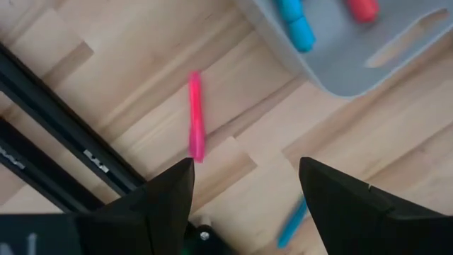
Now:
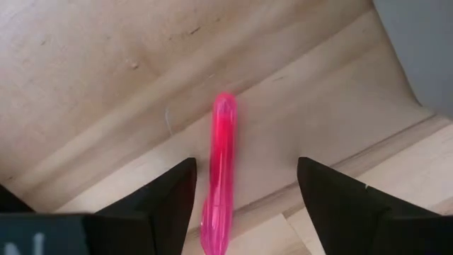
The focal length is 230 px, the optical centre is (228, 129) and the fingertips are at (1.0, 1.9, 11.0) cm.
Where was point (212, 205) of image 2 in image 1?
[194, 129]
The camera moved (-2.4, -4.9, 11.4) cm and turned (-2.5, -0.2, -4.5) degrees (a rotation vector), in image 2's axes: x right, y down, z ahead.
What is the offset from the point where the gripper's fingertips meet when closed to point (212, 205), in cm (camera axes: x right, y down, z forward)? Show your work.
Match in image 1: (194, 129)
Lens distortion: small
Without the rotation = (194, 129) rotated by (2.5, 0.2, 4.5) degrees = (195, 116)
Shift in y = 116 − 205 = -89 px
Pixels from centre = 116 − 129 = -13 px
Depth = (focal length × move down − pixels from centre × move ahead) ÷ shift = (230 × (-4.9) − (-13) × 11.4) ÷ (-89) = (-1127 − (-148.2)) ÷ (-89) = -978.8 ÷ (-89) = 11.0 cm
Right of the camera = (x − centre x) × depth ÷ focal length = (212 − 228) × 11.0 ÷ 230 = -0.8 cm
Down from the camera = (y − centre y) × depth ÷ focal length = (205 − 129) × 11.0 ÷ 230 = 3.6 cm
Offset = (right, down, depth) − fingertips = (-0.8, 3.6, 11.0) − (1.0, 1.9, 11.0) = (-1.8, 1.7, 0.0) cm
Between the fingers? maybe
